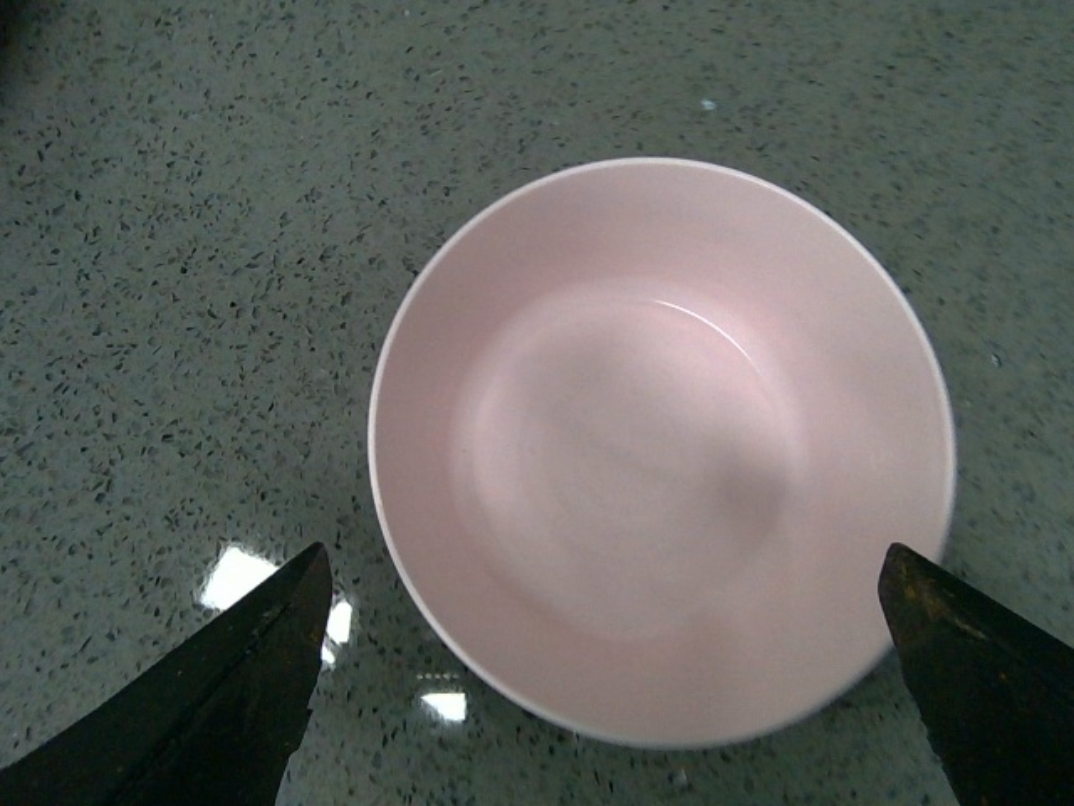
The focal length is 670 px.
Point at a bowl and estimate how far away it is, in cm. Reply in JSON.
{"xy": [662, 432], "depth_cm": 17.7}
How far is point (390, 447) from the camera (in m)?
0.135
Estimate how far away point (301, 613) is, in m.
0.089
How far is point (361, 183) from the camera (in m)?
0.188
